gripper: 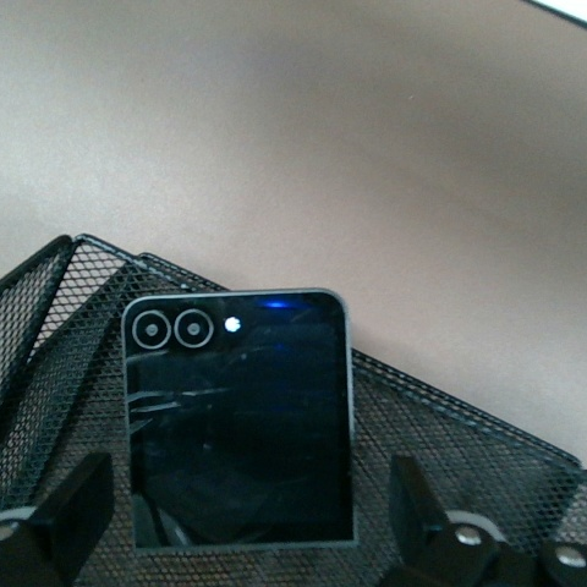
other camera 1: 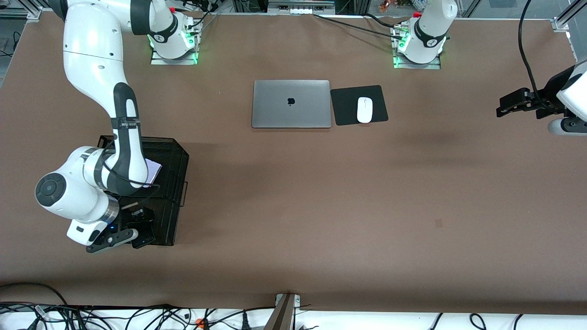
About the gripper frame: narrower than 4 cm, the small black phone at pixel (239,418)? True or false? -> False
